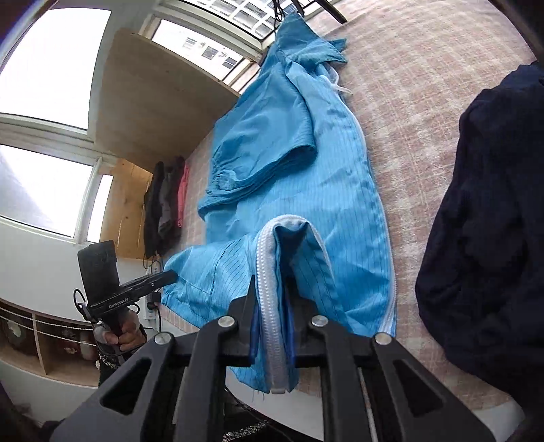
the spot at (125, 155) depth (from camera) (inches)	24.4
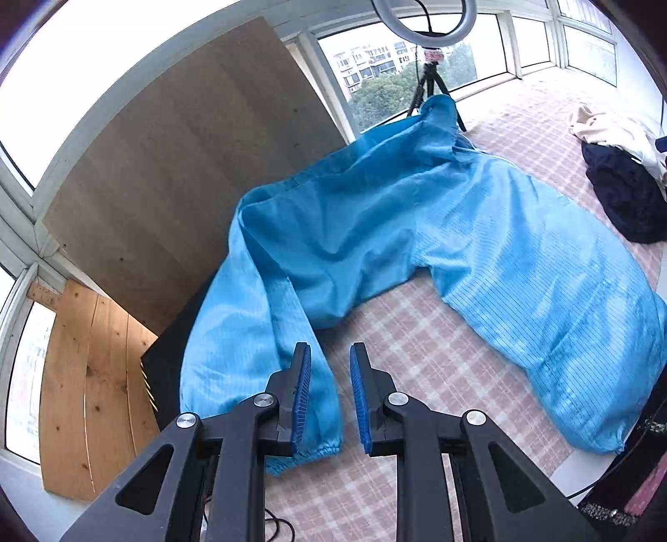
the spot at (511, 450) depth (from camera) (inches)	1.8
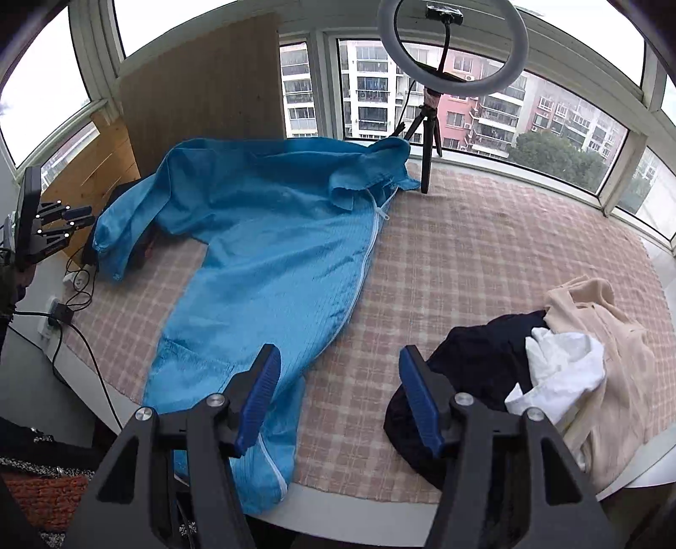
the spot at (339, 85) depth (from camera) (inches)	19.6
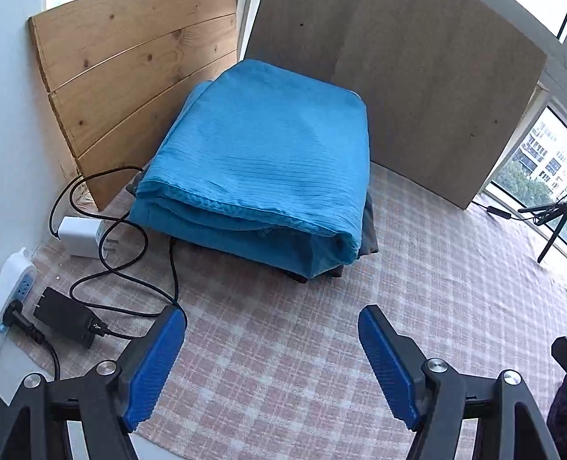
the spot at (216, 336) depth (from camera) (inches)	9.0
